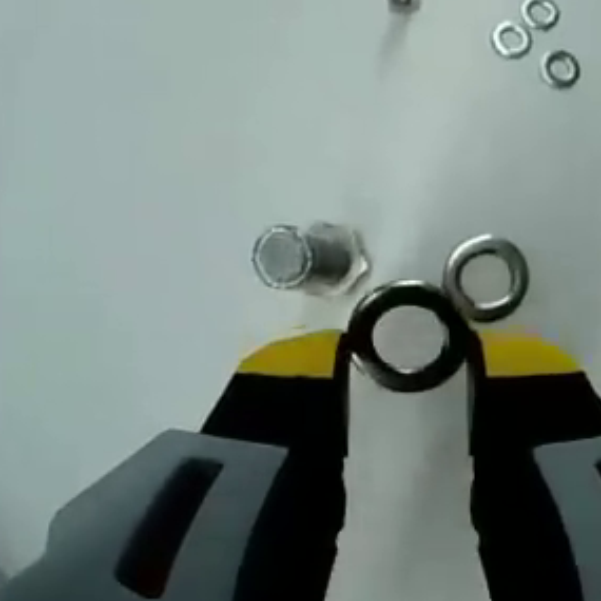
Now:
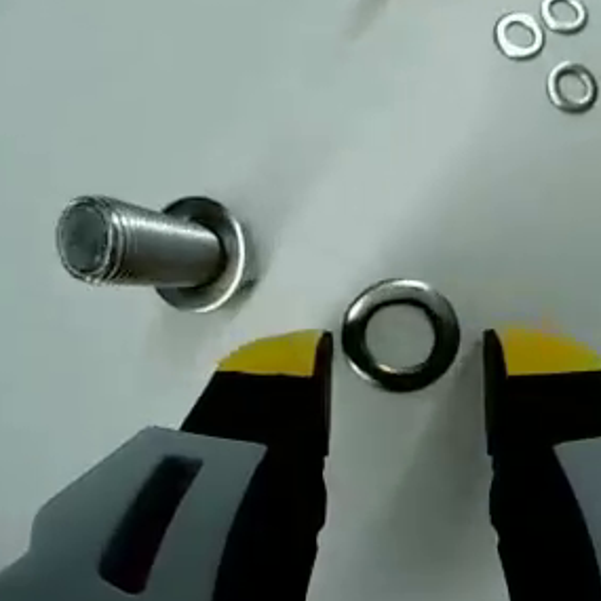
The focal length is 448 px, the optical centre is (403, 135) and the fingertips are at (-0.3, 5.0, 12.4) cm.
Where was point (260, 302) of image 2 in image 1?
[376, 284]
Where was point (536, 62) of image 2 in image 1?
[528, 55]
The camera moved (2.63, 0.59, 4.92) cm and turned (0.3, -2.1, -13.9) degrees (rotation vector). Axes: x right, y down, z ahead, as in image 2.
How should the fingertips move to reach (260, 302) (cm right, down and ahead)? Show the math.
Same point in image 1: (376, 284)
Lens distortion: too large to triangulate
Depth ≈ 13.2 cm
Right of the camera ≈ -4.6 cm
Down from the camera ≈ 5.4 cm
From the fingertips = (right, down, depth) - fingertips = (-4.6, 5.4, 13.2) - (-0.3, 5.0, 12.4) = (-4.3, 0.4, 0.8) cm
Between the fingers? maybe
